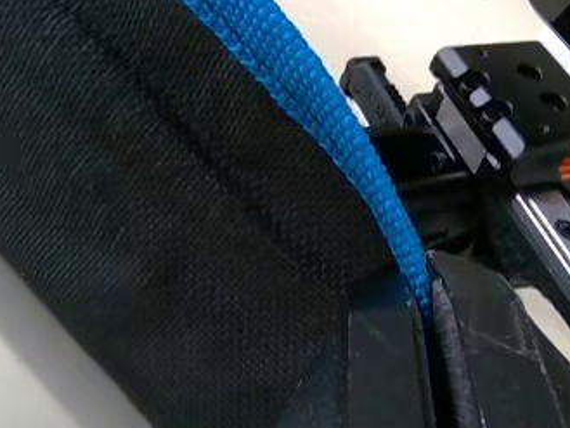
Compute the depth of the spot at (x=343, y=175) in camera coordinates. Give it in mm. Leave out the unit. 91
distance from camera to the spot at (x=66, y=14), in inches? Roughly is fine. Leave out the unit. 4
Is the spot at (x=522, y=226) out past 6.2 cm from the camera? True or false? true
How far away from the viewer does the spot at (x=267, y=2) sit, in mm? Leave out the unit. 83
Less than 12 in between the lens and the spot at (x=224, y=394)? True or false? true
